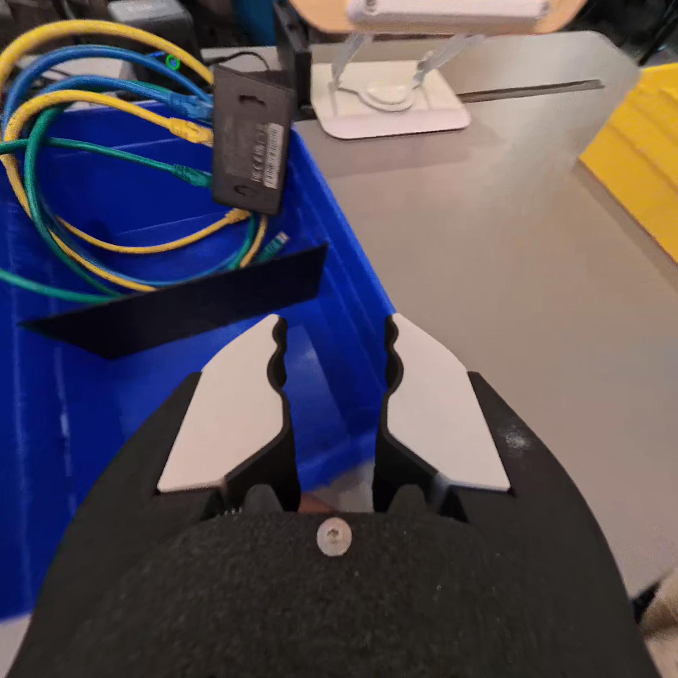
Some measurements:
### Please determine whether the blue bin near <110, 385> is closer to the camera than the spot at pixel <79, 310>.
no

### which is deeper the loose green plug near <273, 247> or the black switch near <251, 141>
loose green plug

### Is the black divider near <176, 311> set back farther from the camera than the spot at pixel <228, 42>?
no

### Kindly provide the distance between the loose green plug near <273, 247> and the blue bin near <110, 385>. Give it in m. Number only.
0.179

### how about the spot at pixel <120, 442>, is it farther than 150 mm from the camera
yes

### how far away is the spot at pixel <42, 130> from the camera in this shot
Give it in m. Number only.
0.188

